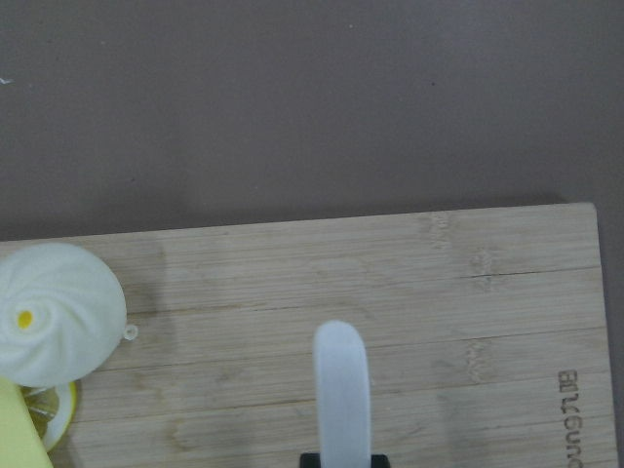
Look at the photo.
**Question:** How far off is point (437,99) from whoever took this picture?
A) 243 millimetres
B) 115 millimetres
C) 1092 millimetres
D) 515 millimetres
**Answer:** A)

**Question:** What's the z-distance of point (233,384) from the camera?
A) 303 millimetres
B) 152 millimetres
C) 215 millimetres
D) 427 millimetres
**Answer:** C)

**Question:** From point (449,173), how far is point (406,24)?
A) 20 millimetres
B) 170 millimetres
C) 41 millimetres
D) 83 millimetres
**Answer:** D)

**Question:** distance camera point (252,384)
A) 216 millimetres
B) 136 millimetres
C) 85 millimetres
**Answer:** A)

**Question:** Distance between point (233,384) and point (437,99) please
A) 180 millimetres
B) 451 millimetres
C) 284 millimetres
D) 714 millimetres
**Answer:** A)

**Question:** Guess how far point (301,320) is from the lens.
A) 119 millimetres
B) 65 millimetres
C) 402 millimetres
D) 219 millimetres
**Answer:** D)

**Question:** Depth estimate for point (449,173), please.
A) 935 millimetres
B) 1840 millimetres
C) 475 millimetres
D) 241 millimetres
**Answer:** D)

**Question:** Depth of point (406,24) from the viewer?
A) 244 millimetres
B) 394 millimetres
C) 637 millimetres
**Answer:** A)

